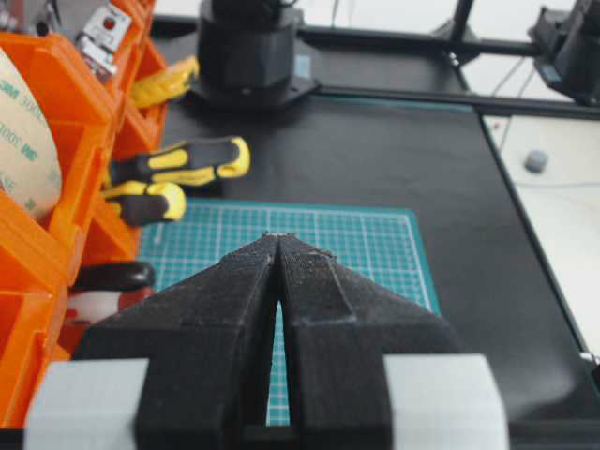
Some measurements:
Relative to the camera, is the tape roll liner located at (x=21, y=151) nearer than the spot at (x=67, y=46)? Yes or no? Yes
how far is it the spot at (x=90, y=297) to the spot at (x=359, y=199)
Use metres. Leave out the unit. 0.376
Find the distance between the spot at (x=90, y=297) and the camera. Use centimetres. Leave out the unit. 31.2
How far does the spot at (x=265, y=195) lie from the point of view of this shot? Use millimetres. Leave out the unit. 626
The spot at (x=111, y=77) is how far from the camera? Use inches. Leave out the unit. 12.1
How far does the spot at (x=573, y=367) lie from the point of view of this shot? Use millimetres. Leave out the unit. 508
